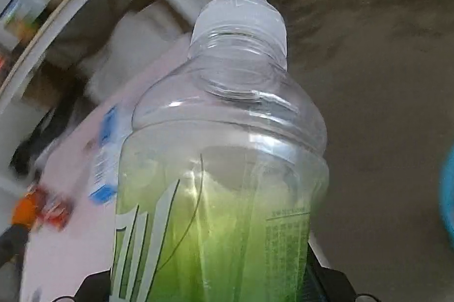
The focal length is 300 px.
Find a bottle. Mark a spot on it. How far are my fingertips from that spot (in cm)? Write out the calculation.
Where the fingertips would meet: at (215, 254), depth ≈ 12.9 cm
Bottle: at (222, 176), depth ≈ 7.7 cm
Forward = object depth - fingertip depth = 7.7 - 12.9 = -5.2 cm
Right of the fingertips ≈ 0.1 cm
Down from the fingertips ≈ -3.5 cm
Distance = √(forward² + right² + down²) = √((-5.2)² + 0.1² + (-3.5)²) = 6.3 cm
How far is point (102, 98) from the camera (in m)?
1.244
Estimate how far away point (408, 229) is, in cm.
56.1
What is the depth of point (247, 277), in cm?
7.5
